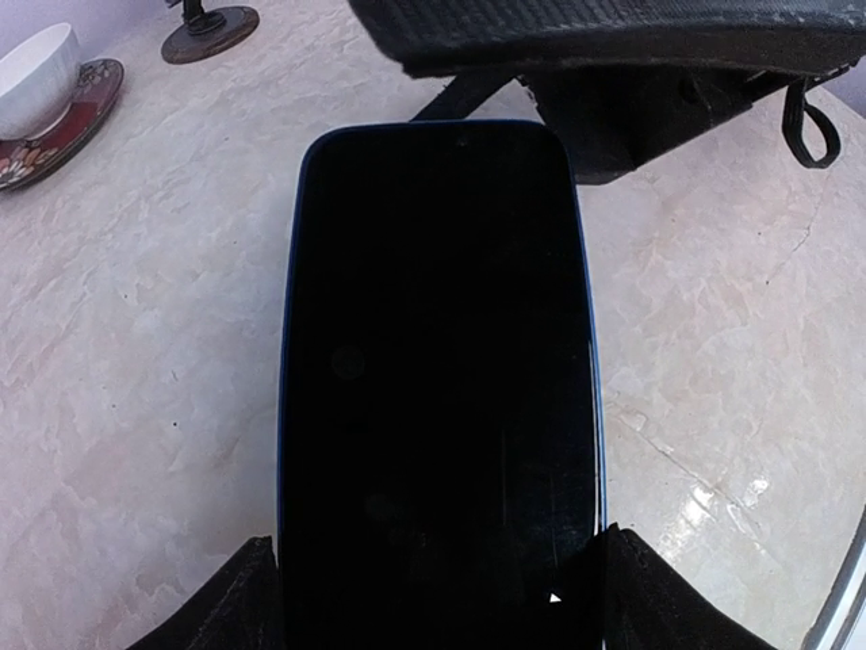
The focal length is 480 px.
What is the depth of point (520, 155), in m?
0.113
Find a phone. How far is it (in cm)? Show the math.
Pixel: (443, 446)
Edges: (282, 385), (597, 385)
Span in pixels = 597 - 282 = 315 px
Physical span: about 6.9 cm
Depth = focal length * physical span / span in pixels = 480 * 6.9 / 315 = 10.5 cm
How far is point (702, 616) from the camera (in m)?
0.057
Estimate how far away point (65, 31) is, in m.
0.249
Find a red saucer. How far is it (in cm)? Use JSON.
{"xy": [43, 149], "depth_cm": 27.5}
